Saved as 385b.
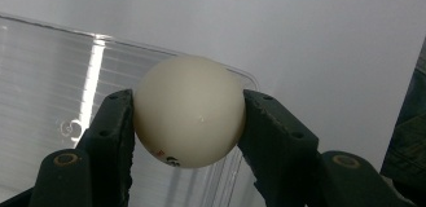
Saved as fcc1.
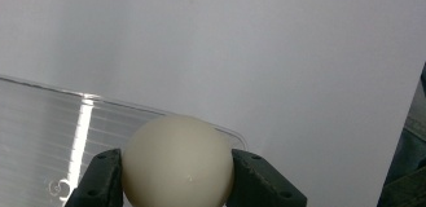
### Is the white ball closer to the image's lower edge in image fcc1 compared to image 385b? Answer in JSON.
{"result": "yes"}

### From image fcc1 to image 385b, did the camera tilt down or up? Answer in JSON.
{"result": "down"}

